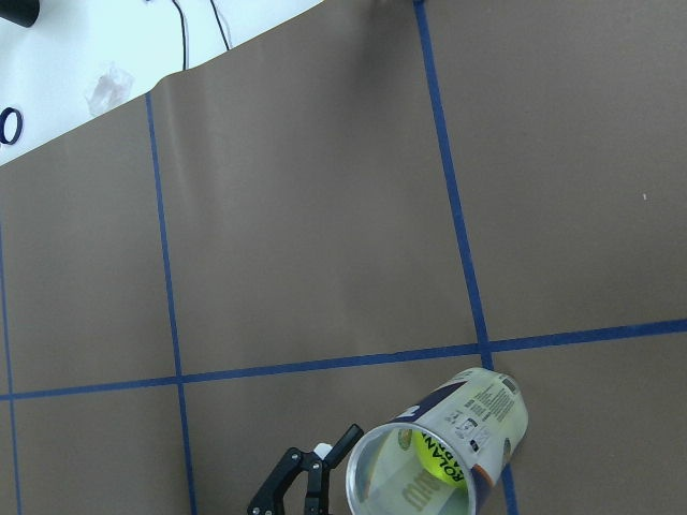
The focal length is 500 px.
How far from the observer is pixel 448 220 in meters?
0.486

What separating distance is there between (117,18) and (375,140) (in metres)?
0.652

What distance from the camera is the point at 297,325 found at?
567mm

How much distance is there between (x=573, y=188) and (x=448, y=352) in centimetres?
18.9

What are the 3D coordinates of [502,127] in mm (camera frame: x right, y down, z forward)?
(149, -121, 464)

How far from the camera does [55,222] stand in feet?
2.598

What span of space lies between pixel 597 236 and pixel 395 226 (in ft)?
0.612

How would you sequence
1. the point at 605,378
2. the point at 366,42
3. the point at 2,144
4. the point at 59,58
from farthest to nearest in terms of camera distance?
the point at 2,144 > the point at 59,58 > the point at 366,42 > the point at 605,378

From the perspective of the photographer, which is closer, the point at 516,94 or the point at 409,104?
the point at 516,94

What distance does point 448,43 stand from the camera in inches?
19.32

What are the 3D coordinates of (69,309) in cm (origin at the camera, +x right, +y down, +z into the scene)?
(-42.7, 8.4, 76.9)

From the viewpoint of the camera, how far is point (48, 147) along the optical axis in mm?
807

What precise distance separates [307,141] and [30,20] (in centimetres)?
84.9

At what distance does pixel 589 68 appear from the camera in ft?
1.409

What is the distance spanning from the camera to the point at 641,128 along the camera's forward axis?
41.0 cm

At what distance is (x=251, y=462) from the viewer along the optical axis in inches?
23.29

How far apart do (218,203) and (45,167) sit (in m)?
0.383

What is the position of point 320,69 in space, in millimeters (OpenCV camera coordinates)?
(-26, -212, 561)

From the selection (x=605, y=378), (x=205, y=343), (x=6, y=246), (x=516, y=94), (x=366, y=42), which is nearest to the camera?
(x=605, y=378)

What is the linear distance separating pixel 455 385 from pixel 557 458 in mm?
140

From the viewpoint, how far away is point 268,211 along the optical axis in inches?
23.25

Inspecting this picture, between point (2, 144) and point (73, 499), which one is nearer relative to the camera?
point (73, 499)

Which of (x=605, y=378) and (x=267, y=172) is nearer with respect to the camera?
(x=605, y=378)
